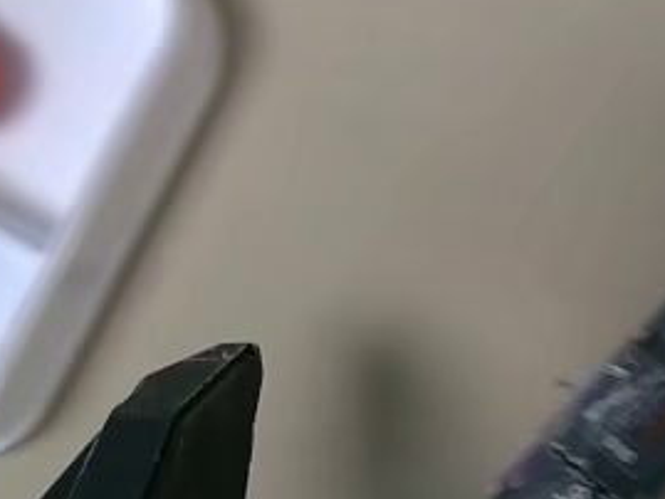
How far back from the lens is pixel (441, 443) (cm)? No need to be exact.
Pixel (441, 443) sits about 14 centimeters away.
Pixel (500, 55) or pixel (169, 408), farther from camera?
My answer is pixel (500, 55).
Estimate the distance from the camera to pixel (438, 482). I need it in cm. No need to be exact.
14 centimeters, roughly.
Depth ordering question: pixel (196, 100) in front of pixel (525, 460) relative to the camera?
nope
what depth is pixel (587, 280) at
I need it in cm. No need to be exact.
That's 14 centimeters.
What's the 3D distance pixel (196, 100) to pixel (169, 408) (cm)? No need to be exact.
Somewhere around 6 centimeters.
